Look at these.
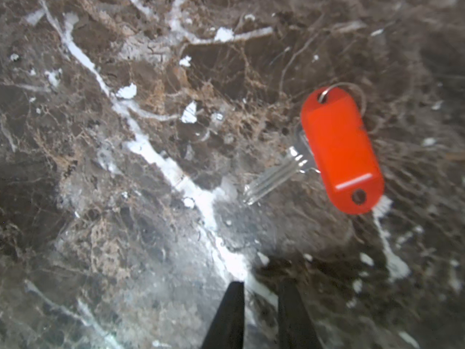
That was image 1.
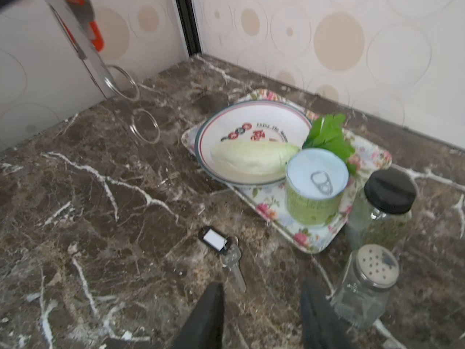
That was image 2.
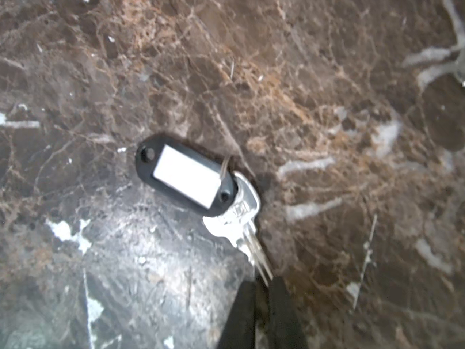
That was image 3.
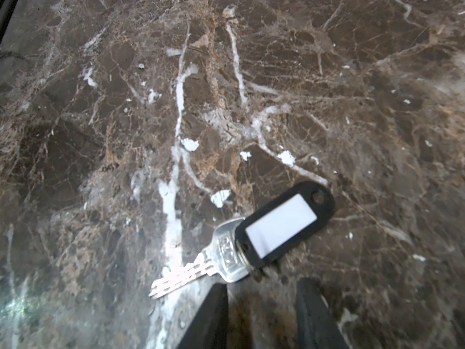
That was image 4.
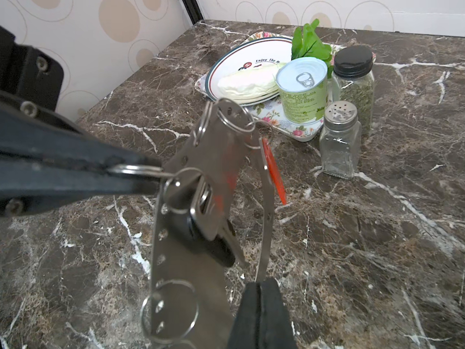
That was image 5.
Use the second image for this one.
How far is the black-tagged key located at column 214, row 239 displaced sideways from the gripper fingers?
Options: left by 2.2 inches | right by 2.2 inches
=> left by 2.2 inches
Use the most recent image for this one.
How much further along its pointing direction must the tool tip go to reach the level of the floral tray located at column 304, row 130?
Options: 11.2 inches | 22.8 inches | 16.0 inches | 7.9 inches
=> 11.2 inches
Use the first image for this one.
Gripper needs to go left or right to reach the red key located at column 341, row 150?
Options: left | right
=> right
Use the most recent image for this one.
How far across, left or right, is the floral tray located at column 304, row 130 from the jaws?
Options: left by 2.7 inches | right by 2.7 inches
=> right by 2.7 inches
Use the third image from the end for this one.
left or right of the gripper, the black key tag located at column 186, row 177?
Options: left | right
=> left
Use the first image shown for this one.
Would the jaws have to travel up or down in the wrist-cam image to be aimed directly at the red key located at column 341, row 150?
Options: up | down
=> up
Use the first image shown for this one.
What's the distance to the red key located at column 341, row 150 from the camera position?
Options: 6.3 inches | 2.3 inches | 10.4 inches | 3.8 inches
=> 3.8 inches
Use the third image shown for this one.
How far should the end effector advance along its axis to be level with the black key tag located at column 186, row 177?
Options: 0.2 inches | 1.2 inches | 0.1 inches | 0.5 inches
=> 1.2 inches
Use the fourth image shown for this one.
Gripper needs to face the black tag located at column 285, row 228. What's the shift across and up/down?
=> right by 0.5 inches; up by 0.4 inches
